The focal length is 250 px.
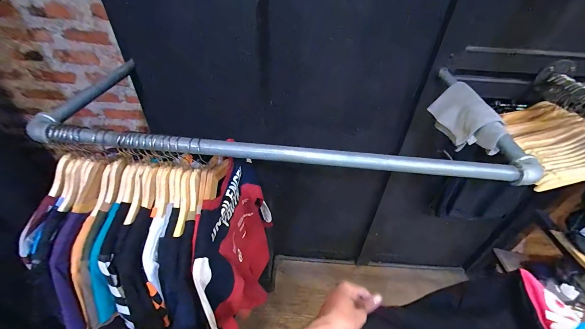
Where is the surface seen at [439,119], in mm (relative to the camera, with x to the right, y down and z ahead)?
(402, -124, 695)

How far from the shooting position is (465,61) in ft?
2.554

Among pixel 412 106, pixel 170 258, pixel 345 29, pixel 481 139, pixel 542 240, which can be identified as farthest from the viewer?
pixel 542 240

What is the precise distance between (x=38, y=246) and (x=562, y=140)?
124.6cm

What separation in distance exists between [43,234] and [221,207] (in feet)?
1.094

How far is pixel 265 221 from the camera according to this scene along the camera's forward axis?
3.015ft

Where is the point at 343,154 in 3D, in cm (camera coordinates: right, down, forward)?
(9.5, -1.9, 47.1)

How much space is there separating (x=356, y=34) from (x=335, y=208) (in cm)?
101.3

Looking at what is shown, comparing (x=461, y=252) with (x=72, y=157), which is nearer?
(x=72, y=157)

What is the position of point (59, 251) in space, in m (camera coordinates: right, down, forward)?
(-0.422, 0.158, 0.460)

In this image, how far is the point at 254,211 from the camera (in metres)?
0.751

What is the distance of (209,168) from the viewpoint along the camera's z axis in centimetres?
52.1

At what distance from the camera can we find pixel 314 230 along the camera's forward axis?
1.538m

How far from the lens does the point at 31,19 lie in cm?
67.2

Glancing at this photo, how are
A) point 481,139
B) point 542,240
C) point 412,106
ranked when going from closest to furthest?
point 481,139, point 412,106, point 542,240

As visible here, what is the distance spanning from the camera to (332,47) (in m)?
0.790

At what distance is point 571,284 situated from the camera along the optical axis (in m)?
1.060

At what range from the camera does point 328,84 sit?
0.851m

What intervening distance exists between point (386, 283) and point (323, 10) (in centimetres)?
148.7

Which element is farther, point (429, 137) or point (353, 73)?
point (429, 137)

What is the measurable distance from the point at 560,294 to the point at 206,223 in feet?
5.000

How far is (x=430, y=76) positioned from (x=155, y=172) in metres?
0.822

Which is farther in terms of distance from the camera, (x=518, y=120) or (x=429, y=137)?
(x=429, y=137)
